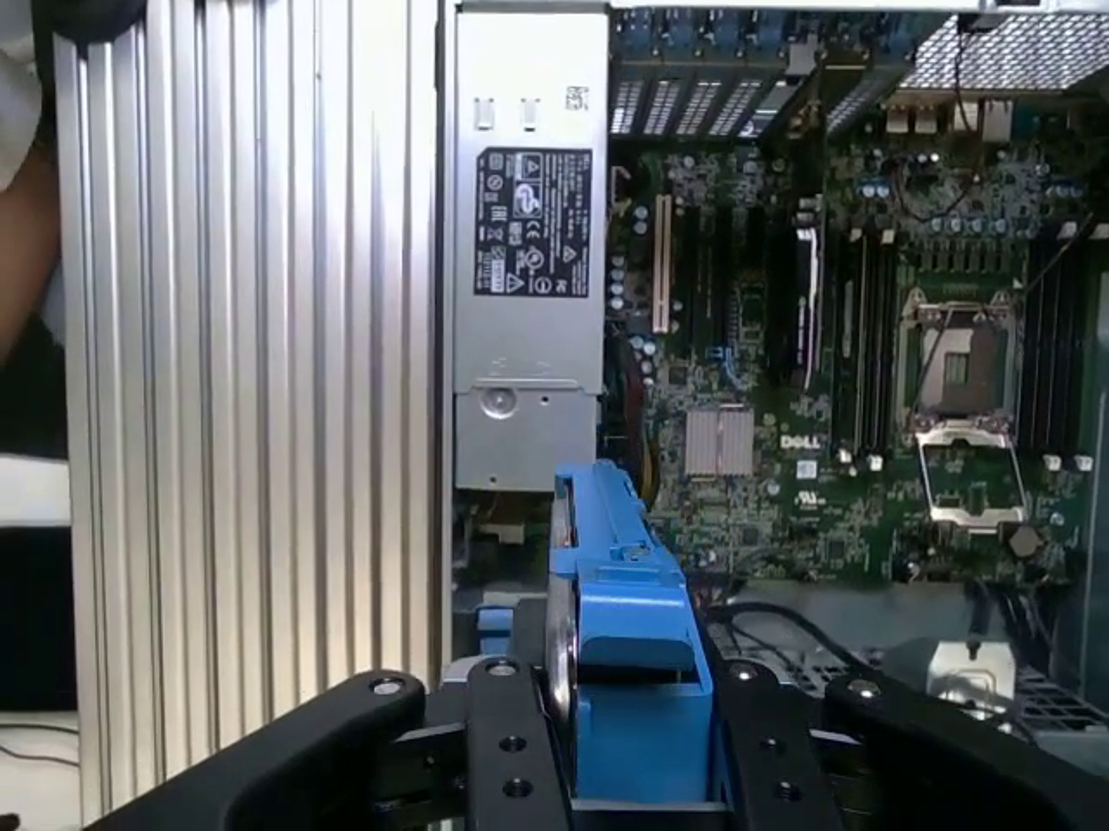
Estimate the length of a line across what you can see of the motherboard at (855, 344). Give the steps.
Physical size ≈ 29.2 cm
Edge pixels: (850, 579), (861, 125)
Size in pixels = √((861 - 850)² + (579 - 125)²) = 454 px
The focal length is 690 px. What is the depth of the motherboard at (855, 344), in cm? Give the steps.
Distance = focal length × physical size / size in pixels = 690 × 29.2 / 454 = 44.4 cm
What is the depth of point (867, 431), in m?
0.441
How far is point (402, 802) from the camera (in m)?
0.106
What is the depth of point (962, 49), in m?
0.329
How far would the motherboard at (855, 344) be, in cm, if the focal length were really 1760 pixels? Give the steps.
Distance = focal length × physical size / size in pixels = 1760 × 29.2 / 454 = 113.2 cm
